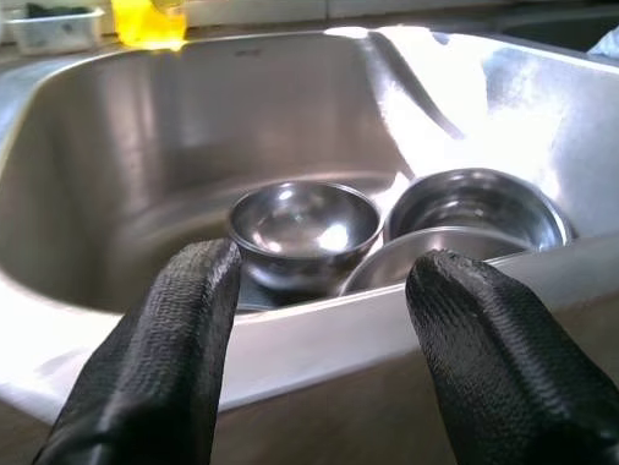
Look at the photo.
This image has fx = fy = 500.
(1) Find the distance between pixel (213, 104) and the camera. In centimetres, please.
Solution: 55.9 centimetres
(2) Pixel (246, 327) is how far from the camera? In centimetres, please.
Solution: 13.0 centimetres
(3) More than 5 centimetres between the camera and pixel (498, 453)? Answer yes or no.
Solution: yes
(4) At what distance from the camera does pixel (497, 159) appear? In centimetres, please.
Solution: 53.2 centimetres
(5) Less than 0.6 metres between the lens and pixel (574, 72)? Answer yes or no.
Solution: yes
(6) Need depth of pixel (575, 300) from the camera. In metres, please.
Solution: 0.151 metres
